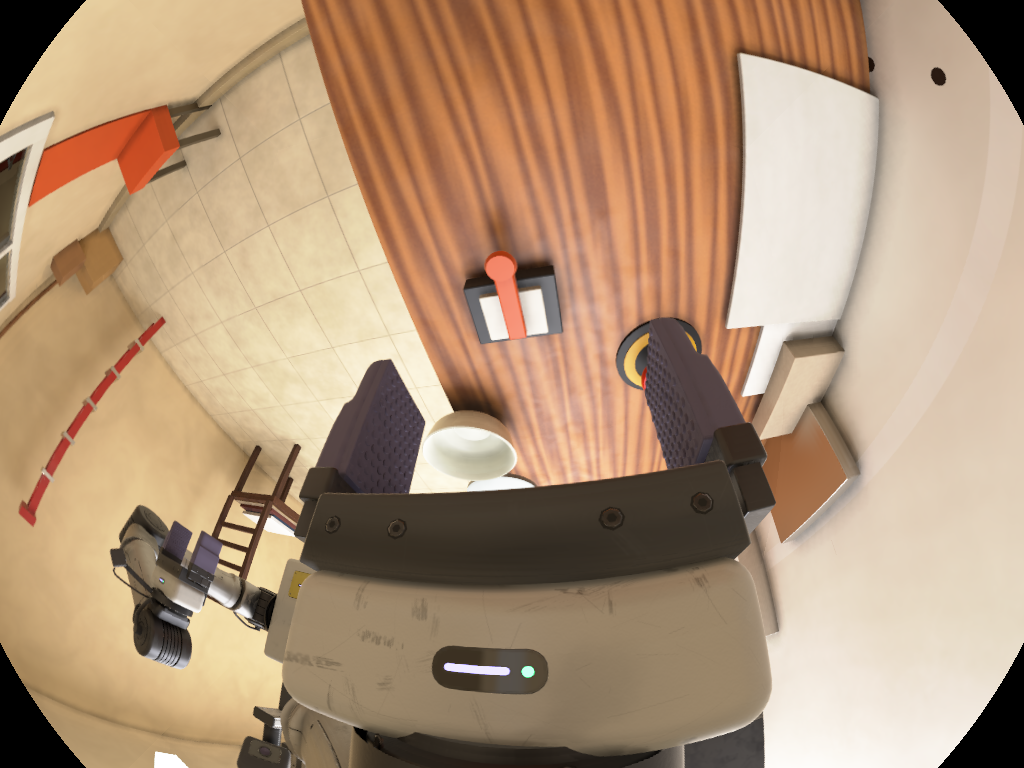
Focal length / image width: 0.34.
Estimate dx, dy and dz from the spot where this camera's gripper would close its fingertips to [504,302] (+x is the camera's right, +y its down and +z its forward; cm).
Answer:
(-1.1, -7.2, 17.9)

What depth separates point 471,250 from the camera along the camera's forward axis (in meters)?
0.32

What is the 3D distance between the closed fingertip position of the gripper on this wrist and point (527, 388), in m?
0.31

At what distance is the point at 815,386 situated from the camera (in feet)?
1.18

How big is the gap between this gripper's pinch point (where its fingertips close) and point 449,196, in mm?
232

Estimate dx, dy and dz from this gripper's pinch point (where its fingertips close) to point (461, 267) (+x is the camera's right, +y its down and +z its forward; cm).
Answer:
(-5.5, -11.4, 19.9)

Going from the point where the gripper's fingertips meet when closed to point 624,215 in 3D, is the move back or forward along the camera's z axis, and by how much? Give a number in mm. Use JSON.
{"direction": "forward", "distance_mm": 153}

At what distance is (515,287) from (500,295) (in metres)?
0.02

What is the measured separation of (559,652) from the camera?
4.2 cm

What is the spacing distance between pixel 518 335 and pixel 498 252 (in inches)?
3.50

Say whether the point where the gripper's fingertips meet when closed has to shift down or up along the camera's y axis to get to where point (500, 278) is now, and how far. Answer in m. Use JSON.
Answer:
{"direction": "up", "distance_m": 0.087}

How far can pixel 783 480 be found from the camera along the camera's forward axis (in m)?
0.45

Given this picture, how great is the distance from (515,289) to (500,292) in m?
0.01

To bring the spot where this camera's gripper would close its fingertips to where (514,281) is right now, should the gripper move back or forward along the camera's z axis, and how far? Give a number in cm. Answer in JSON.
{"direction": "forward", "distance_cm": 16.4}

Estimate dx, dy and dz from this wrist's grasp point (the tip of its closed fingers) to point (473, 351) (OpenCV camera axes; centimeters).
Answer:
(-5.0, -3.5, 27.3)

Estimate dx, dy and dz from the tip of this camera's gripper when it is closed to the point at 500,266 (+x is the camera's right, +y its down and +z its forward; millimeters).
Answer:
(-14, -96, 147)

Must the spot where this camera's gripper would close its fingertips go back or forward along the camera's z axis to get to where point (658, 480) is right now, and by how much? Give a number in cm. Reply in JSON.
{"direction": "back", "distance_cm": 7.0}

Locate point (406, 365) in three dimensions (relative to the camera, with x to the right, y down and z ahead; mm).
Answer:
(-512, -90, 1623)

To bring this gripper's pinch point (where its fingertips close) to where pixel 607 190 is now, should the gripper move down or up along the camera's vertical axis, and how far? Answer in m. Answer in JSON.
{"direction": "up", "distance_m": 0.171}

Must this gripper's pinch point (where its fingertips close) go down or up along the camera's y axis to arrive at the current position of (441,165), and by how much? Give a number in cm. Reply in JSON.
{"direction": "up", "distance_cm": 18.9}
